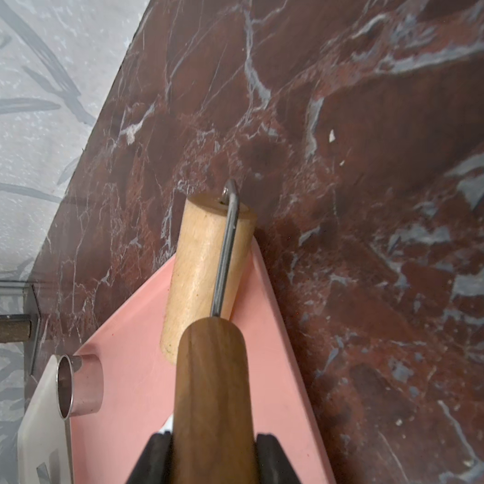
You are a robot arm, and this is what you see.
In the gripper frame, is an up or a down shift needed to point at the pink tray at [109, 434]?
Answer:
Down.
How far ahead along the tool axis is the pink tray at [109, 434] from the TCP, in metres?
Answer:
About 0.172 m.
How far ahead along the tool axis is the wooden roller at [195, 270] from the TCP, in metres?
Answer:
About 0.082 m.
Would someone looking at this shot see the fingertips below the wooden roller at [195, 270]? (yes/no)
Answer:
Yes.
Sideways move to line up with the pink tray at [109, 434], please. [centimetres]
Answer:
Left 11.7 cm.
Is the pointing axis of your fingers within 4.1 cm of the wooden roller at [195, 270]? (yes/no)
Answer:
Yes.
